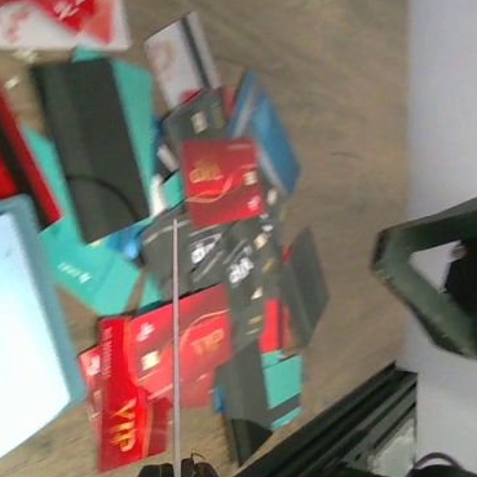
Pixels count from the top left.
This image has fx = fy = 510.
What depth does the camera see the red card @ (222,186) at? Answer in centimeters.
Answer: Somewhere near 33.8 centimeters.
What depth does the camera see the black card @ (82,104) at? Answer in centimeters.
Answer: Somewhere near 25.0 centimeters.
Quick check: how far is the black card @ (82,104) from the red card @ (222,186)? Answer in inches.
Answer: roughly 4.7 inches
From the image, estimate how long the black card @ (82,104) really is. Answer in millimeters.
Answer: 85 millimeters.
